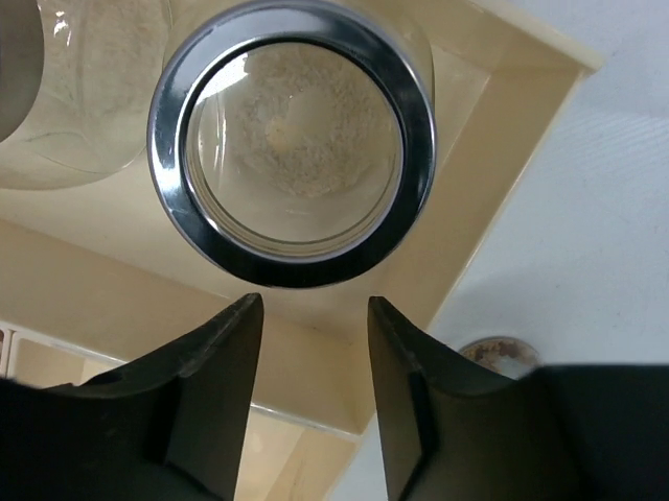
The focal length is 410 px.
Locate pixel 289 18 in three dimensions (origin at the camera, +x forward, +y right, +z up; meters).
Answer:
(0.083, -0.008, 0.049)

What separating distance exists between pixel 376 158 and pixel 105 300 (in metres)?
0.14

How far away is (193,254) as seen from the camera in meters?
0.21

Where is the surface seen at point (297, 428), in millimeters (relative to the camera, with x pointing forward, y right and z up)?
(265, -21, -112)

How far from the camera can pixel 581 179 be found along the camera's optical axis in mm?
206

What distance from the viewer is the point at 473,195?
16.2 cm

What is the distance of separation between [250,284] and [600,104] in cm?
19.5

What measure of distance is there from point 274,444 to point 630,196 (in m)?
0.26

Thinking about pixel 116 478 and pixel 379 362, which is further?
pixel 379 362

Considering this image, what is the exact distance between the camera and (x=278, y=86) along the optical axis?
18.2 cm

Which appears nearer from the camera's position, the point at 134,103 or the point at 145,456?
the point at 145,456

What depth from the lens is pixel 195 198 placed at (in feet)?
0.32

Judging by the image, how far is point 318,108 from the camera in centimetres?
18.6

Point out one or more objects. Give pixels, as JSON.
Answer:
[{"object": "silver-rimmed clear-lidded jar", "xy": [290, 141]}]

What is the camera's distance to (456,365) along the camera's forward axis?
8.2 centimetres

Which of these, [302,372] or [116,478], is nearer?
[116,478]

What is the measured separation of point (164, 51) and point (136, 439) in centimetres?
17.1

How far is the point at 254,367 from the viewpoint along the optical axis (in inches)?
5.43
